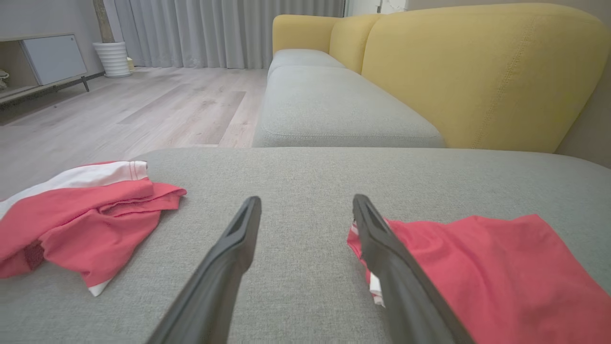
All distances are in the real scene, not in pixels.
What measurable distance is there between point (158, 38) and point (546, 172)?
4.204 metres

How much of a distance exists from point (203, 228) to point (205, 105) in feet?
6.104

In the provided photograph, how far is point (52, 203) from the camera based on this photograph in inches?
8.96

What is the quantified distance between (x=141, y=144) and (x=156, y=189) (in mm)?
1223

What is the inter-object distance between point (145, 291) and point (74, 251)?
77 mm

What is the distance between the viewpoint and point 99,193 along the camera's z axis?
24.8 cm

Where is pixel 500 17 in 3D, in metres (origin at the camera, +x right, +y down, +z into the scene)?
(0.502, -0.424, 0.565)

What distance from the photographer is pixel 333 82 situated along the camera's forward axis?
40.12 inches

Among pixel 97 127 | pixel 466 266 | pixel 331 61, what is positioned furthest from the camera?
pixel 331 61

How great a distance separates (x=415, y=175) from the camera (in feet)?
1.220

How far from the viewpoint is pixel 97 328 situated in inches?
7.10

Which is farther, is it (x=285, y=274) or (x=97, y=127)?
(x=97, y=127)

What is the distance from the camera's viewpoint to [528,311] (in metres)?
0.162

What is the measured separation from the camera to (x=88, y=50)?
8.063 feet

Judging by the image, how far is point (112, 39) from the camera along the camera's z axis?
8.482 feet

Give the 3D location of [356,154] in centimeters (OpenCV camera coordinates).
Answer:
(9.9, -5.4, 44.7)

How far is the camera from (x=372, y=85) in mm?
1099

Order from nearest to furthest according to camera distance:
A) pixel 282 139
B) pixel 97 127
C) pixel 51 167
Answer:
1. pixel 282 139
2. pixel 51 167
3. pixel 97 127

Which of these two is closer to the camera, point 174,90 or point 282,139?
point 282,139

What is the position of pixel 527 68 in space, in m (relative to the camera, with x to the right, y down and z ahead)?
(0.525, -0.270, 0.521)

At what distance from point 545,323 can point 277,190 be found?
29.1cm

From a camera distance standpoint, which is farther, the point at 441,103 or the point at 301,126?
the point at 441,103

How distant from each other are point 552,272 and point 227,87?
2682 mm
